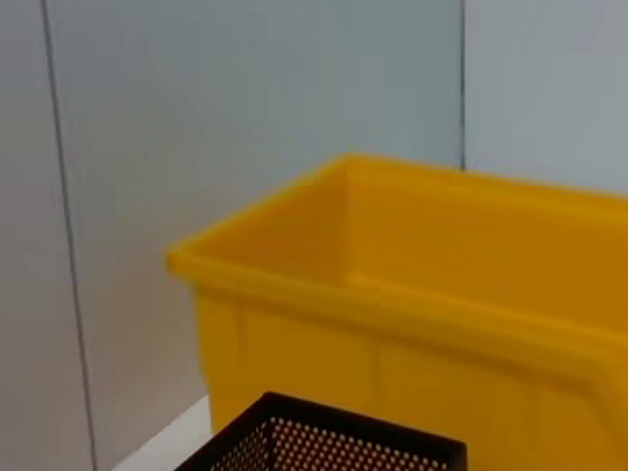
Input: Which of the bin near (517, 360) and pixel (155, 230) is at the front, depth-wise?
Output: the bin near (517, 360)
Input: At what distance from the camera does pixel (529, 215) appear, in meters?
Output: 0.555 meters
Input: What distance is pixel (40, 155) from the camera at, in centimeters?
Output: 50.4 centimeters
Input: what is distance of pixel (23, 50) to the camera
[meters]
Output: 0.487 meters
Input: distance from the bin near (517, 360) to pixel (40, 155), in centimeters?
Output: 20.8 centimeters
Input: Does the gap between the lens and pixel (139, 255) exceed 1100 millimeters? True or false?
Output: false
